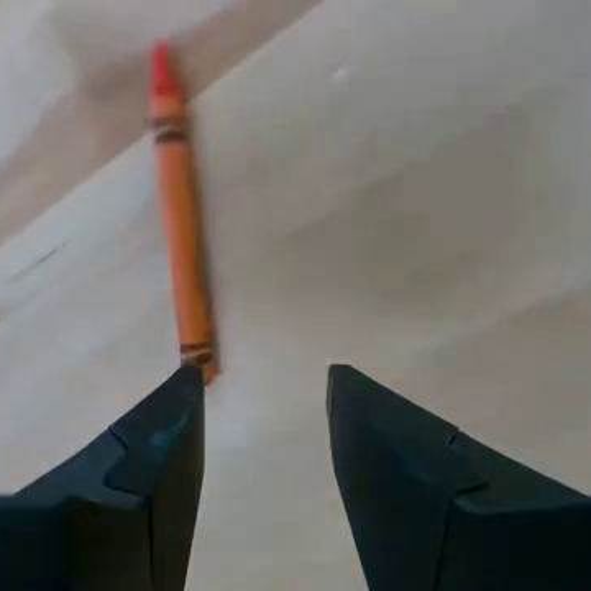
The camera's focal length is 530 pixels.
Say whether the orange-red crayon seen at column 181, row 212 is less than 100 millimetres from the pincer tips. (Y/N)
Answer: Y
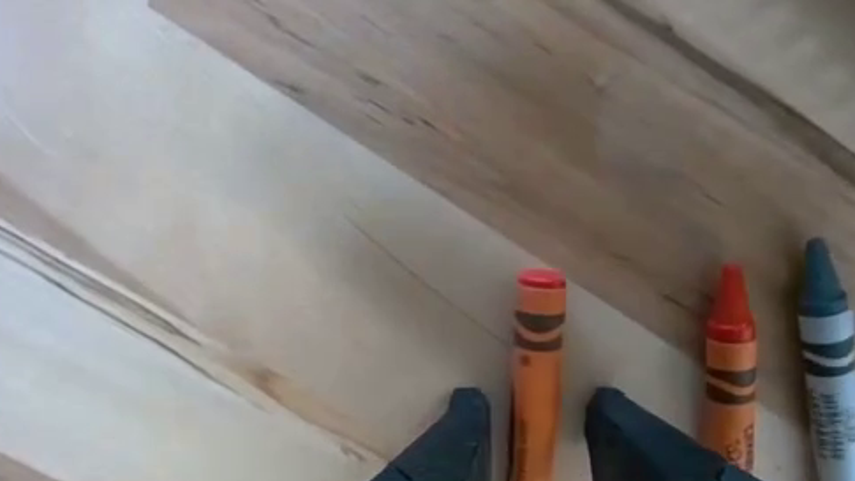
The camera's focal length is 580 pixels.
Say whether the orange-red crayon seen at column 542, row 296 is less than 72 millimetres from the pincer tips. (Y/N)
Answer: Y
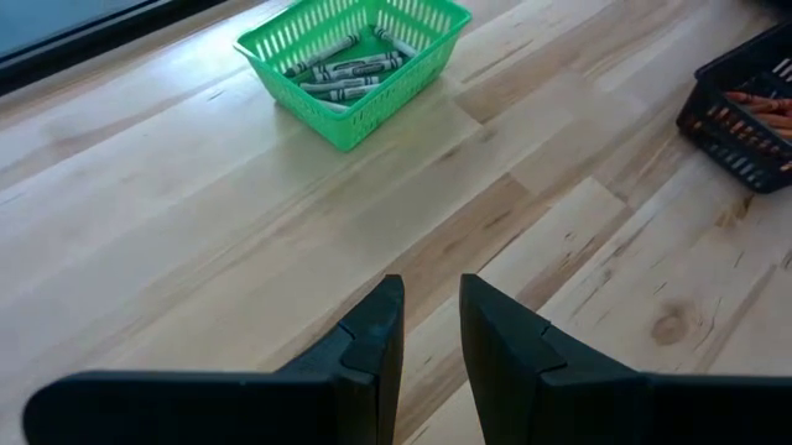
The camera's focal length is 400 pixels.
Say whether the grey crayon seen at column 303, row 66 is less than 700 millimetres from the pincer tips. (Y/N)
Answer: Y
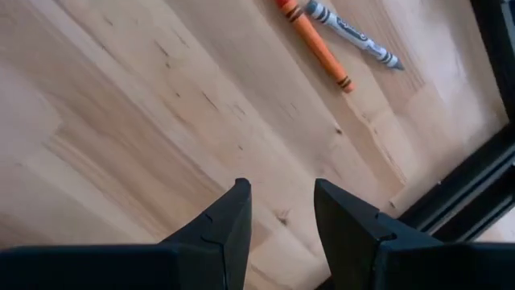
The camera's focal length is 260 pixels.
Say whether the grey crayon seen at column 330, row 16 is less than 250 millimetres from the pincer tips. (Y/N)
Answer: Y
